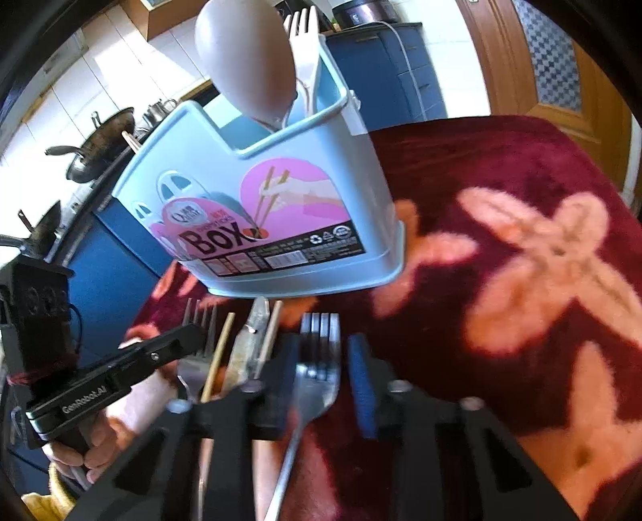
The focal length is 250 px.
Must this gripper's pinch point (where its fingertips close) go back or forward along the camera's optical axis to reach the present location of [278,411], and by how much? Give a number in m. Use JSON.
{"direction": "back", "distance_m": 0.055}

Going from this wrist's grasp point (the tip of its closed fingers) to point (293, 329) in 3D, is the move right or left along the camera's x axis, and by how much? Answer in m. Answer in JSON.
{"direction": "left", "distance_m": 0.019}

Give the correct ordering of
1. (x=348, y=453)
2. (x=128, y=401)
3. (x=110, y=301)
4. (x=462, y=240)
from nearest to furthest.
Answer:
1. (x=348, y=453)
2. (x=462, y=240)
3. (x=128, y=401)
4. (x=110, y=301)

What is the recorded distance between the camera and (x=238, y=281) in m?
0.185

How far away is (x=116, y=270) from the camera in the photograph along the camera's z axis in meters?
0.515

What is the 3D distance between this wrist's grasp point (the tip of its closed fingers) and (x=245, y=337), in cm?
5.3

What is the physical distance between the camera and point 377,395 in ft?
0.247

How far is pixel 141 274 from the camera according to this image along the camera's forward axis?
0.573 metres

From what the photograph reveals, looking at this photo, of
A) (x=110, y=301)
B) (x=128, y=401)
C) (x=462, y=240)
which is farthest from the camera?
(x=110, y=301)

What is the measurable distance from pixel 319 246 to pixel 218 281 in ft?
0.360

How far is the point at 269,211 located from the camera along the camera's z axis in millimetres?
119

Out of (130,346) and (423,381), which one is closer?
(423,381)

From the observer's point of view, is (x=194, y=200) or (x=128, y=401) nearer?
(x=194, y=200)

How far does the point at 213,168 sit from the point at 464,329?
0.475ft

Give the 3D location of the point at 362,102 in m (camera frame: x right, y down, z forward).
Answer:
(0.160, -0.683, 0.770)

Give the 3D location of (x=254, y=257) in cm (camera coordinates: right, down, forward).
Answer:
(-4.3, -1.3, 15.2)

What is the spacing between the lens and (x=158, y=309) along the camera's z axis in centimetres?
25.9

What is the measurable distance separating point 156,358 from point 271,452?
3.62 inches

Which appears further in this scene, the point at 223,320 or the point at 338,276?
the point at 223,320

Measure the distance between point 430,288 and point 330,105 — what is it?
0.117 m

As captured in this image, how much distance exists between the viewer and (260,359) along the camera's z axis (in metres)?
0.137

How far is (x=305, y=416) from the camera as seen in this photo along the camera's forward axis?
10.9cm

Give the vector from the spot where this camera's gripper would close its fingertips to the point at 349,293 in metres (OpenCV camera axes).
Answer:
(0.016, -0.026, 0.027)

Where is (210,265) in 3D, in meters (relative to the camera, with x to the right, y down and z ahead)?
(-0.086, -0.010, 0.176)

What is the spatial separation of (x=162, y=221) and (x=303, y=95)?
126mm

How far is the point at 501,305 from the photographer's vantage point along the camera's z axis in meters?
0.101

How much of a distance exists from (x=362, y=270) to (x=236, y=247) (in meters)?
0.079
